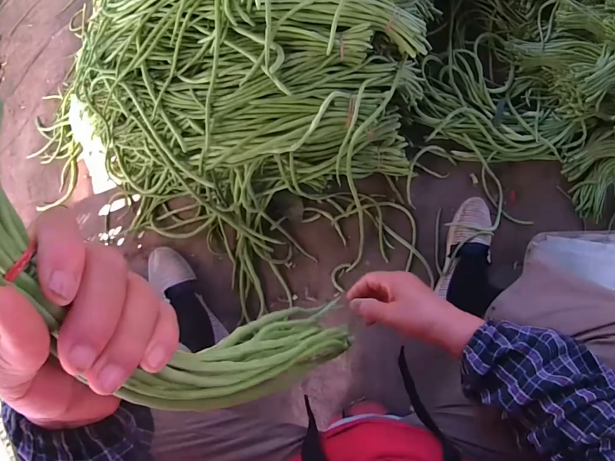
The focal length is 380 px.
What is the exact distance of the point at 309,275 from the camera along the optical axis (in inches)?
26.36

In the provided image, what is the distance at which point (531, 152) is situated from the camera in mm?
630

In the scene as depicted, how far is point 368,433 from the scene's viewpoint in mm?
358

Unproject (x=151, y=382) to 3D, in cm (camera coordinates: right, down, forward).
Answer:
(-6.8, 6.6, 14.4)

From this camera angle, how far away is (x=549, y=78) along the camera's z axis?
0.62 meters

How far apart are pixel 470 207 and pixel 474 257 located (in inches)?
3.44

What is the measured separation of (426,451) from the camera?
318 millimetres

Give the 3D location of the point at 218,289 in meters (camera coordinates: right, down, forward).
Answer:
(-0.165, 0.108, 0.675)

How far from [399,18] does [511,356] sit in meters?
0.45

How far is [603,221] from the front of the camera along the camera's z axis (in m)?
0.68

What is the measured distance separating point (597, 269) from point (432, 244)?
0.31m

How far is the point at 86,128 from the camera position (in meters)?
0.65

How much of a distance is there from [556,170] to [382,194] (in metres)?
0.39

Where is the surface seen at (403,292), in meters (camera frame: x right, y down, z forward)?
(0.101, 0.064, 0.382)

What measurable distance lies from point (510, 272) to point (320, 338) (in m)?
0.56

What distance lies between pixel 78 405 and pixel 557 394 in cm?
34.3

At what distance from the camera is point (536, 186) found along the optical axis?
2.162 feet

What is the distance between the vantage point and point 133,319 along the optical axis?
130 millimetres
